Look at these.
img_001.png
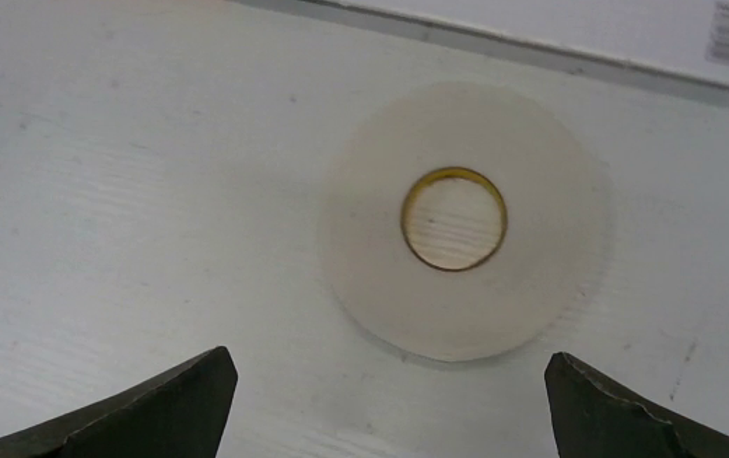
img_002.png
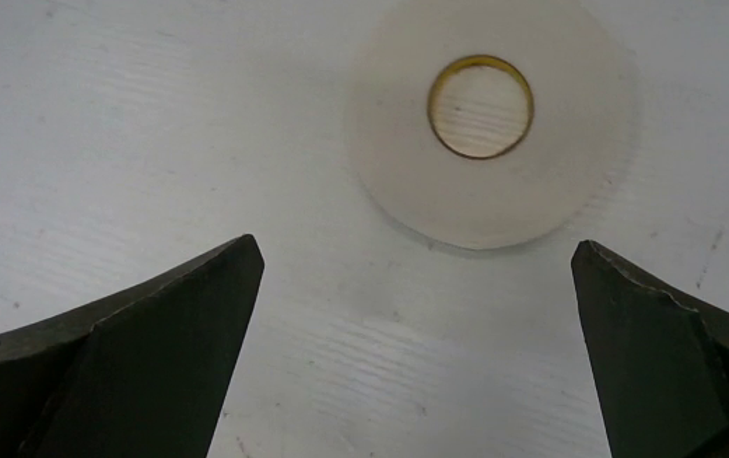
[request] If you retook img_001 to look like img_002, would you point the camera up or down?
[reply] down
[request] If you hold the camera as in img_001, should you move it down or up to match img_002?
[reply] down
